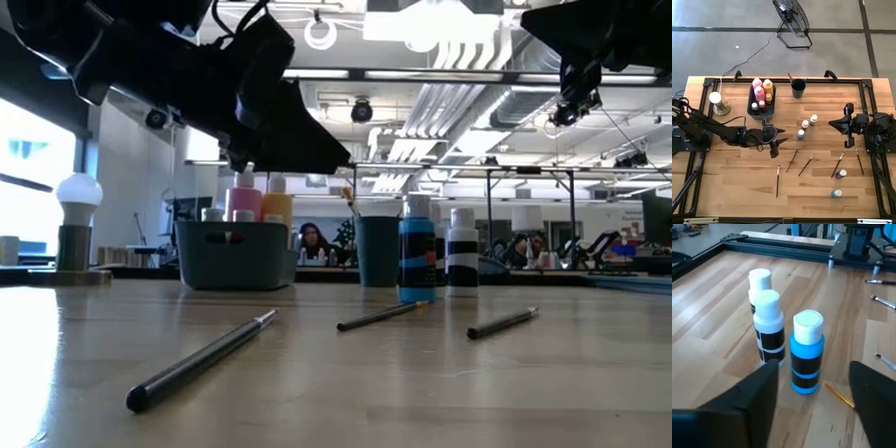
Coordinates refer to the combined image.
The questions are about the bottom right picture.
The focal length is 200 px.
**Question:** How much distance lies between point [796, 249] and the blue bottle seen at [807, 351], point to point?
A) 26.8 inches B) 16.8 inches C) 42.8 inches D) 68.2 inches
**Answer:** B) 16.8 inches

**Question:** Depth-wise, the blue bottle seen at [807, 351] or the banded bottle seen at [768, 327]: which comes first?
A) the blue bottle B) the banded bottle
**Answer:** A) the blue bottle

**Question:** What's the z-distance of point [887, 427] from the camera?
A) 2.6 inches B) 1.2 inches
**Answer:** A) 2.6 inches

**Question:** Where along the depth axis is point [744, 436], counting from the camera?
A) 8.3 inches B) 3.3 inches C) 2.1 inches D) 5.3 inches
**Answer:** C) 2.1 inches

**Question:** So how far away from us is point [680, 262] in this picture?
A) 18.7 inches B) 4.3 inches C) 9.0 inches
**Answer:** A) 18.7 inches

